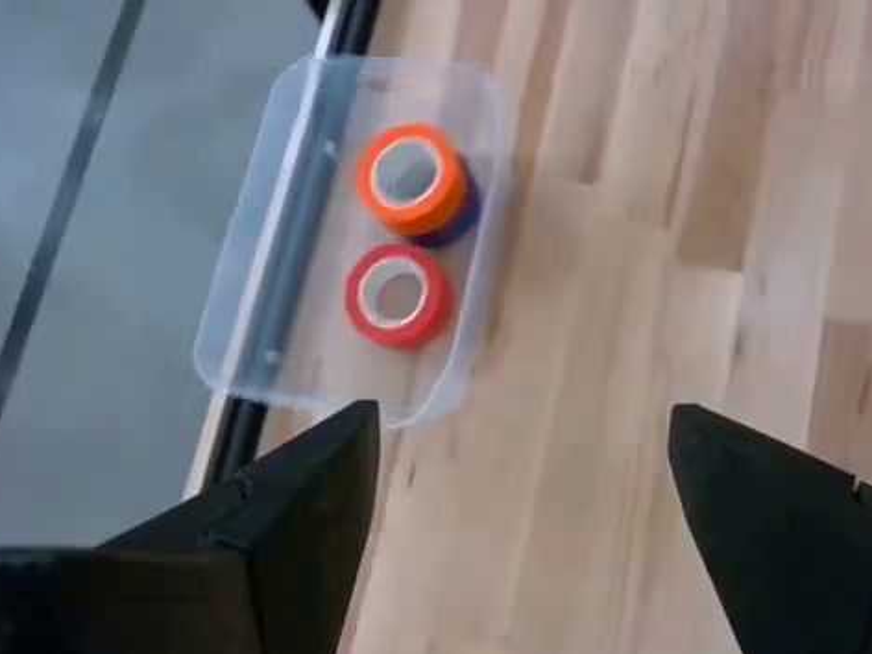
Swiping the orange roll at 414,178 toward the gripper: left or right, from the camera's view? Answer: right
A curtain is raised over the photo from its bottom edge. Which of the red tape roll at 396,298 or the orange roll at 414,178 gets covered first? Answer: the red tape roll
